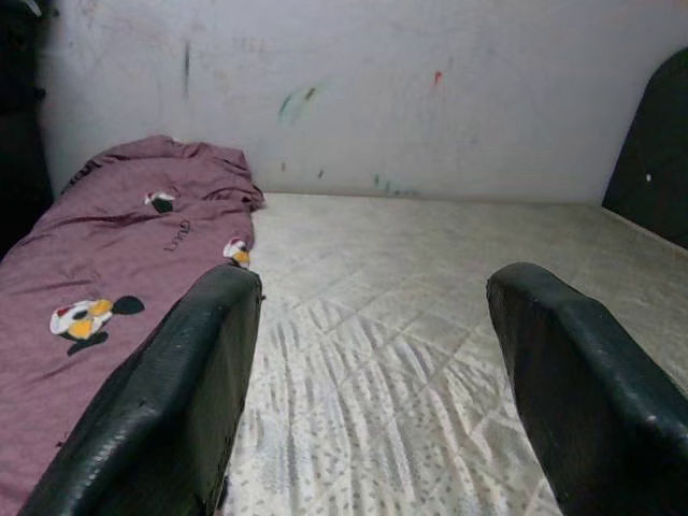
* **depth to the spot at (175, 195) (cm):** 109.8
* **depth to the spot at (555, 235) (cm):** 127.9
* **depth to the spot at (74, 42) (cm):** 113.5
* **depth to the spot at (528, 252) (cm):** 115.4
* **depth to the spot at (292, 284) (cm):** 88.9
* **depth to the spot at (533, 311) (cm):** 8.2
